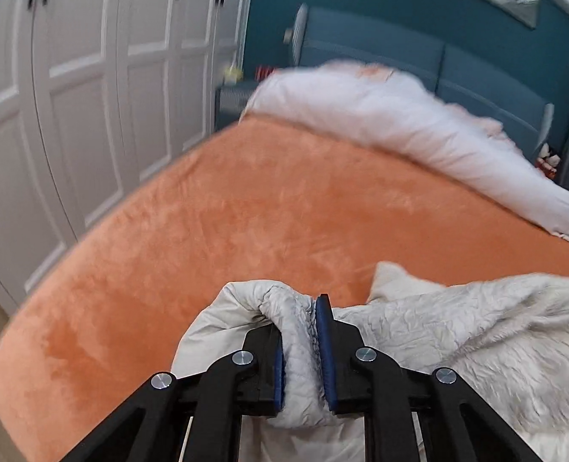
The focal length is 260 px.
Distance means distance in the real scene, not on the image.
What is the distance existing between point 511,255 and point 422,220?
0.283m

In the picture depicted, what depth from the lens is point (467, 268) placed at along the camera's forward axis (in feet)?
1.400

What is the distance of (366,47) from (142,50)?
4.160 ft

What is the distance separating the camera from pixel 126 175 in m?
1.125

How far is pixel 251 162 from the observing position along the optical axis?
63.9cm

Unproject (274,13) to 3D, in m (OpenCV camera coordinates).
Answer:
(-0.093, -1.553, 1.410)

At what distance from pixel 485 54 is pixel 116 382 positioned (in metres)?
2.151

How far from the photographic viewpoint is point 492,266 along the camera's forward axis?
1.448 feet

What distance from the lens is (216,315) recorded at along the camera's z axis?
129 millimetres

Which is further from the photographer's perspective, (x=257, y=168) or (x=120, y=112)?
(x=120, y=112)

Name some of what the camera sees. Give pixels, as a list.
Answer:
- cream coat (488, 338)

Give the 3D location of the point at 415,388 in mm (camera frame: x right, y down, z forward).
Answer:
(40, 49, 64)

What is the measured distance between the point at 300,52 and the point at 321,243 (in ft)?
5.060

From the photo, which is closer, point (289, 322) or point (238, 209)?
point (289, 322)

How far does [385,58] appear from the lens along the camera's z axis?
51.10 inches

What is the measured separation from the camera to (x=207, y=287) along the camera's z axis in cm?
34.2

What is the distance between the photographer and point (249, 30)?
155.6 centimetres

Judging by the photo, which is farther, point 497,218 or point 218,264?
point 497,218
